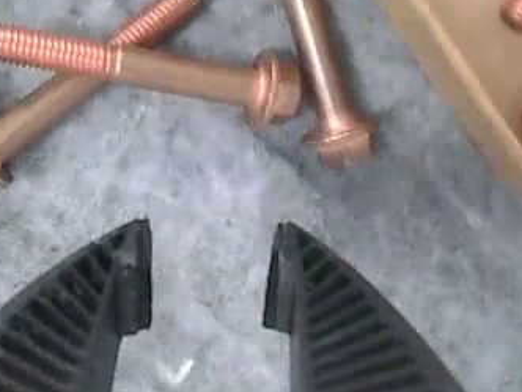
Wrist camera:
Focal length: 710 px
**Question:** What's the range from the camera to the loose bolts @ (156, 68)?
A) 87 mm B) 332 mm C) 44 mm D) 170 mm
**Answer:** D

**Question:** What's the range from the camera to the spot at (502, 323)?
A) 208 mm B) 108 mm
**Answer:** A

**Question:** What's the range from the camera to the spot at (310, 335)?
A) 13 mm B) 105 mm C) 53 mm D) 27 mm
**Answer:** B

**Question:** What's the range from the camera to the spot at (13, 126)?
A) 170 mm B) 241 mm C) 119 mm D) 342 mm
**Answer:** A

**Question:** What's the range from the camera to the spot at (173, 358)?
A) 94 mm B) 197 mm
**Answer:** B

**Question:** What's the range from the camera to the spot at (452, 125)?
A) 194 mm B) 299 mm C) 712 mm D) 461 mm
**Answer:** A

